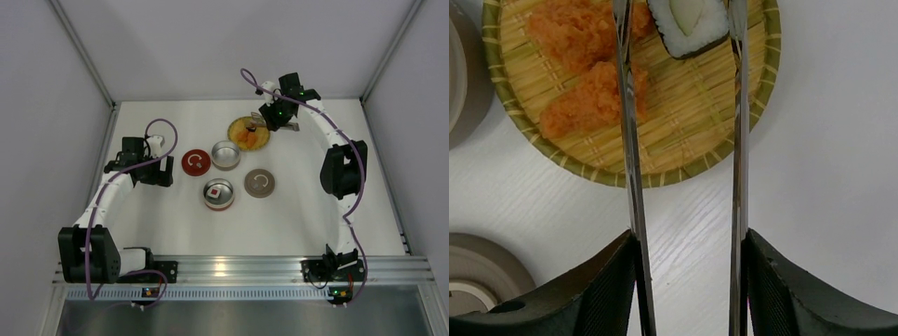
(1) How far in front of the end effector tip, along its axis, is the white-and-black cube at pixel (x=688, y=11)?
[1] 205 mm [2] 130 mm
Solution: 2
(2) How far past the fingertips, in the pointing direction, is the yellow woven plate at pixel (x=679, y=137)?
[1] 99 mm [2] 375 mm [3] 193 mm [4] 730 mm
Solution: 1
